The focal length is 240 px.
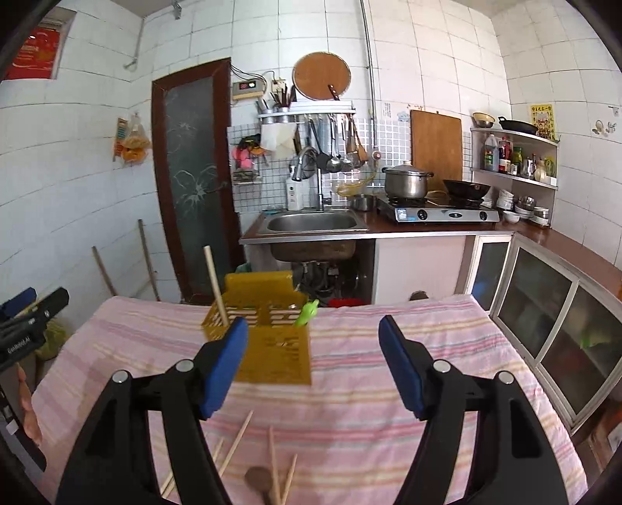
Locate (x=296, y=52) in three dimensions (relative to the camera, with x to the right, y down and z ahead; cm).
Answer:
(-10.1, -134.1, 116.2)

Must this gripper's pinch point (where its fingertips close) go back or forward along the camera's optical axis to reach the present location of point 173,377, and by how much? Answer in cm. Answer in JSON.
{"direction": "back", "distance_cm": 6.2}

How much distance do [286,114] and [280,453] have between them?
59.91 inches

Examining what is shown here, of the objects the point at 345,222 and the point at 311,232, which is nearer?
the point at 311,232

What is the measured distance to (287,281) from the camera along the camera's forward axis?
366 millimetres

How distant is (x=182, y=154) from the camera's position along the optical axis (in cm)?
142.9

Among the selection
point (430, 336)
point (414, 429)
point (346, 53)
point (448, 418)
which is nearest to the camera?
point (448, 418)

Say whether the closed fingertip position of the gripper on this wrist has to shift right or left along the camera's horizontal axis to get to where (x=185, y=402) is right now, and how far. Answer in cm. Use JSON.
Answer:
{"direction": "left", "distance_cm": 4.1}

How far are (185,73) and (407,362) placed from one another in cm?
197.7

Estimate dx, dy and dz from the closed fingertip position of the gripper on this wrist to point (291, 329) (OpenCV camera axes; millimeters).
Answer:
(-28, 61, 177)

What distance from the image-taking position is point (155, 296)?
173.2 cm

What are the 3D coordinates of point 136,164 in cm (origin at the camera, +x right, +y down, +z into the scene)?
(-137.0, -70.5, 140.2)

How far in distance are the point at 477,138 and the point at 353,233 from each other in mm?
1386

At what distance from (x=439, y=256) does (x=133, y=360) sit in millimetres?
1353

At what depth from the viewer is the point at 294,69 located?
47.38 inches

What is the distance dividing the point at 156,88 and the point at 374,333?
6.732ft

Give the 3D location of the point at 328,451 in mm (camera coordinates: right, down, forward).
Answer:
(22, 258, 234)

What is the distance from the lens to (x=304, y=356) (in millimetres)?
326

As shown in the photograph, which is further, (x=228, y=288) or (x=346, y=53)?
(x=346, y=53)

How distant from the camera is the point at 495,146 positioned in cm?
121.7

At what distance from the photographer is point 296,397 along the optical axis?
1.069ft

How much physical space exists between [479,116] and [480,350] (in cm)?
174.9

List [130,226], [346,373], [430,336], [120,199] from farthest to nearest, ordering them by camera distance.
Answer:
[130,226] → [120,199] → [430,336] → [346,373]

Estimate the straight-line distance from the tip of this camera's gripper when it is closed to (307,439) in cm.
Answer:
24.8

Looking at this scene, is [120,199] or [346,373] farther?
[120,199]

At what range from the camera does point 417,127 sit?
1.35 m

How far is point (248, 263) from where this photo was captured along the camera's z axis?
1.62 metres
